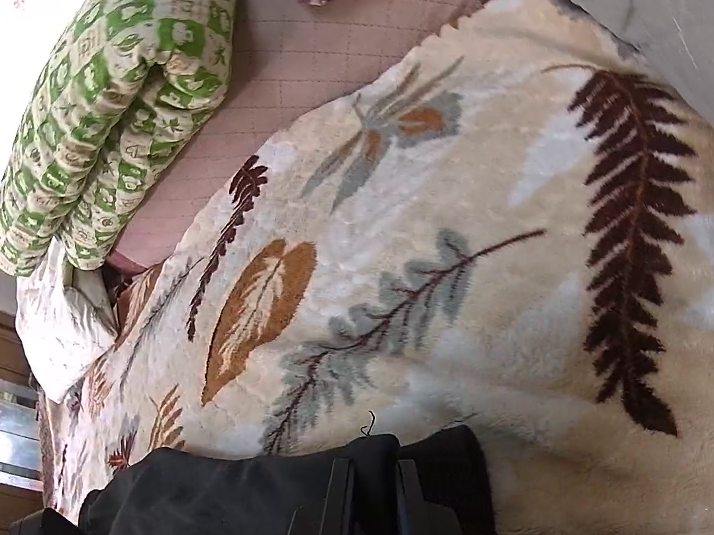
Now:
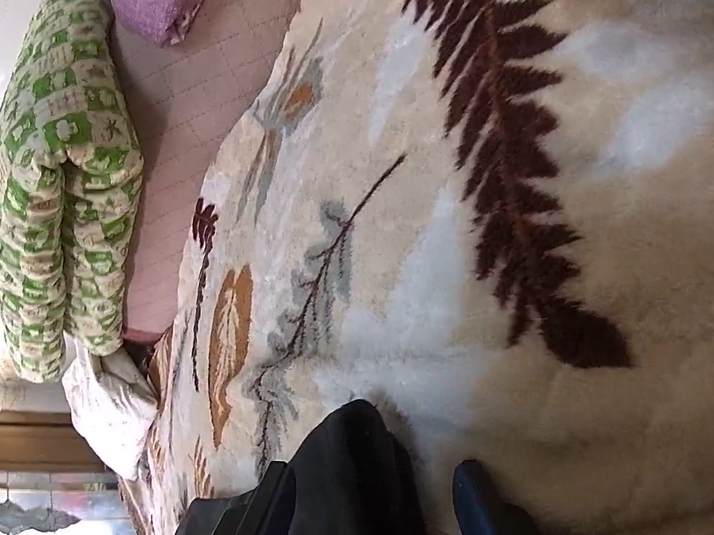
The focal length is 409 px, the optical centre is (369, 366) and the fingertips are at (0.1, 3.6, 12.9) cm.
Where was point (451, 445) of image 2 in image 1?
[531, 462]
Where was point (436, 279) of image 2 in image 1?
[550, 337]
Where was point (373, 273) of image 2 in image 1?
[488, 310]
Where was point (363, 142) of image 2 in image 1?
[502, 199]
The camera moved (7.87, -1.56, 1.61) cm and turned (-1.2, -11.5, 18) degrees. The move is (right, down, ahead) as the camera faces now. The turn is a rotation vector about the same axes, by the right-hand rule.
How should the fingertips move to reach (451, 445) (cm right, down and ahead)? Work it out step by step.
In image 1: (531, 462)
Lens distortion: too large to triangulate
Estimated depth ≈ 12.0 cm
Right of the camera = (x - centre x) * depth / focal length = (451 - 369) * 12.0 / 409 = 2.4 cm
Down from the camera = (y - centre y) * depth / focal length = (445 - 366) * 12.0 / 409 = 2.3 cm
Offset = (right, down, depth) - fingertips = (2.4, 2.3, 12.0) - (0.1, 3.6, 12.9) = (2.3, -1.3, -0.9) cm
Would the fingertips close on that exact spot? maybe
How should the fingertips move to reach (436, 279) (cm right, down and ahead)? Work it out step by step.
In image 1: (550, 337)
Lens distortion: too large to triangulate
Estimated depth ≈ 12.8 cm
Right of the camera = (x - centre x) * depth / focal length = (436 - 369) * 12.8 / 409 = 2.1 cm
Down from the camera = (y - centre y) * depth / focal length = (279 - 366) * 12.8 / 409 = -2.7 cm
Offset = (right, down, depth) - fingertips = (2.1, -2.7, 12.8) - (0.1, 3.6, 12.9) = (2.0, -6.3, -0.1) cm
Would the fingertips close on that exact spot? no
